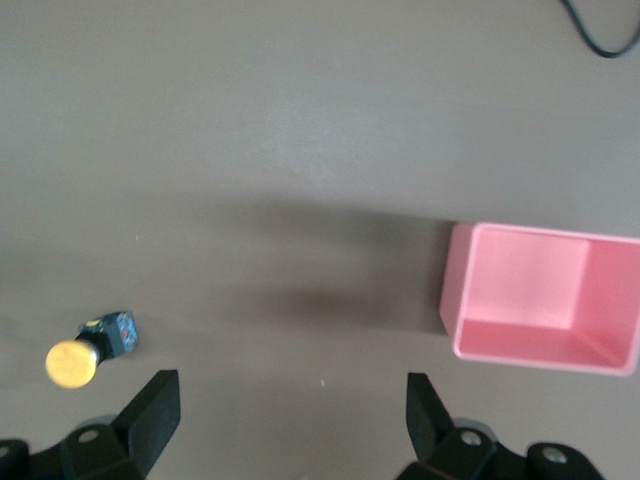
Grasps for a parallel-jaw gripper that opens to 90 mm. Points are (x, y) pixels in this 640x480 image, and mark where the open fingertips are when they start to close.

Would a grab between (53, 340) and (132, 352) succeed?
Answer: Yes

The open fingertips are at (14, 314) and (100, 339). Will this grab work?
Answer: No

